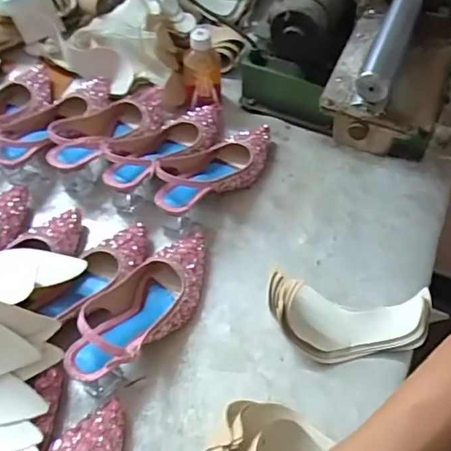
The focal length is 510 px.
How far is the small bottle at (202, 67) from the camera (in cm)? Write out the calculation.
Opposite edges: (199, 27), (204, 105)
Physical span across the view ≈ 12.5 cm
Span in pixels = √((204 - 199)² + (105 - 27)²) = 78 px
Distance = focal length · physical span / span in pixels = 510 · 12.5 / 78 = 81.7 cm
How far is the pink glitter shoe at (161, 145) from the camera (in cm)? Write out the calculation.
Opposite edges: (101, 176), (219, 124)
Physical span across the view ≈ 19.2 cm
Span in pixels = √((219 - 101)² + (176 - 124)²) = 129 px
Distance = focal length · physical span / span in pixels = 510 · 19.2 / 129 = 75.9 cm
